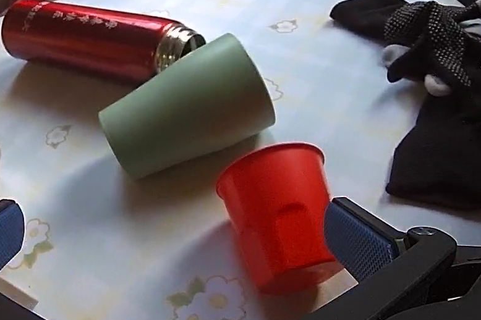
Jaw opening for the green cup at [211, 101] (centimetres)?
Answer: 6.1 centimetres
Figure out the length of the green cup at [211, 101]. Report lengths in centimetres.
Answer: 10.4 centimetres
Which is closest to the camera between the red flask and the green cup at [211, 101]?
Answer: the green cup
